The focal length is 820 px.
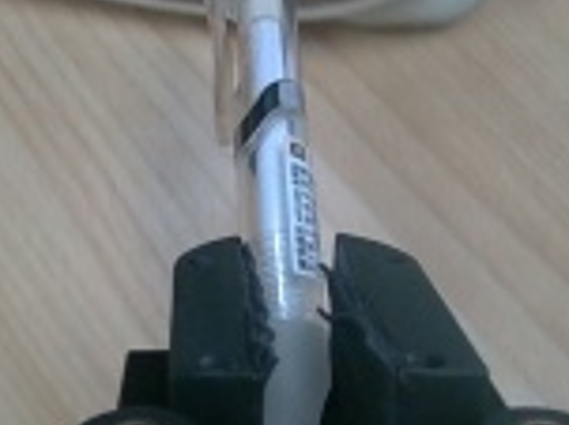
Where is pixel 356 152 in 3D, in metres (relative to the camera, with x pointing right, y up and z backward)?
(0.016, 0.013, -0.187)

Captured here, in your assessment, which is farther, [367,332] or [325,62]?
[325,62]

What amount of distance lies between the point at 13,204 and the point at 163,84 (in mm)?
47

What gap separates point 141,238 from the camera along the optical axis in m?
0.175

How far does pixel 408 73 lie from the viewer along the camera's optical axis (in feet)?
0.655

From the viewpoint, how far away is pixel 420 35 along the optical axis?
206mm

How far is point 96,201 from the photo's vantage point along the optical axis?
180mm

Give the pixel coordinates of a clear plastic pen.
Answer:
[269,92]

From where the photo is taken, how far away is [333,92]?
19.7 cm

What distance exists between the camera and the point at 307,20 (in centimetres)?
20.9

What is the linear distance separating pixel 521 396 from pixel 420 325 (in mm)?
84

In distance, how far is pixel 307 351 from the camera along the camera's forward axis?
0.300ft

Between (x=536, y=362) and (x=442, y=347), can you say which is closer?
(x=442, y=347)

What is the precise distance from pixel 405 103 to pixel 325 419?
0.118 metres

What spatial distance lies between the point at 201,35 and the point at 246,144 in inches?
4.11

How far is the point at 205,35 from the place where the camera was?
0.207m

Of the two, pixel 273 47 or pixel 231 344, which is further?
pixel 273 47

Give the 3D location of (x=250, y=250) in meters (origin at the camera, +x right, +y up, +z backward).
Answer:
(-0.004, -0.005, -0.100)
